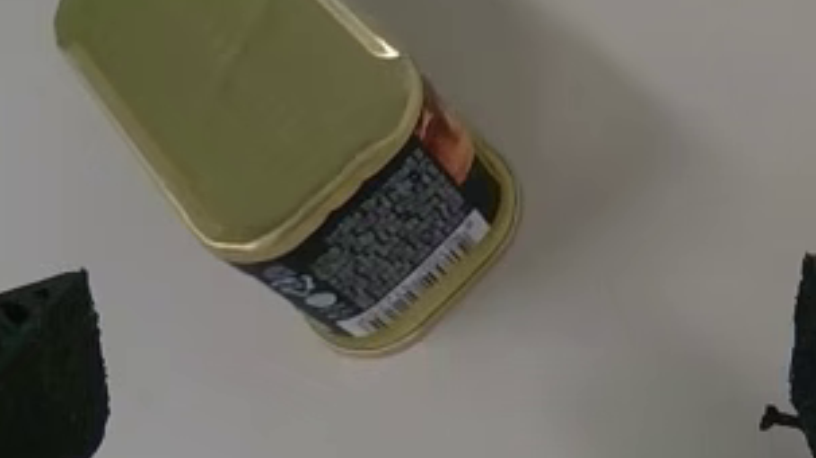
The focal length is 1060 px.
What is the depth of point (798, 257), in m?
0.203
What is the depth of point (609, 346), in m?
0.210
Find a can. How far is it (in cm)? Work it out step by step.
Pixel: (289, 130)
Edges: (183, 216), (372, 27)
Apparent size = √((372 - 183)² + (216 - 27)²) = 267 px
Real size ≈ 4.9 cm
Depth = focal length · real size / apparent size = 1060 · 4.9 / 267 = 19.5 cm
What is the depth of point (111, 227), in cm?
27.0
